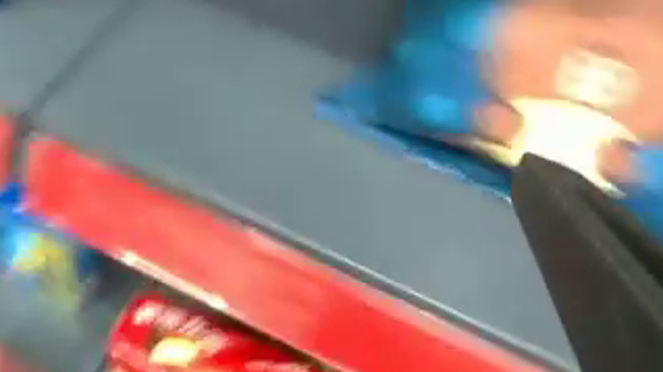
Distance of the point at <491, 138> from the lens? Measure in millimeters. 338 mm.
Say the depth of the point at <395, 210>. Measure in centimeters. 33.9 cm.
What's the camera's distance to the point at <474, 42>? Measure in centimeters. 32.3 cm.
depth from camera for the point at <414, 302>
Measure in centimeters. 31.3 cm.
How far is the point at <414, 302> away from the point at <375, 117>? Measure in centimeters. 9.8 cm.
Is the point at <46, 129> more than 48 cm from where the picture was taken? Nope.
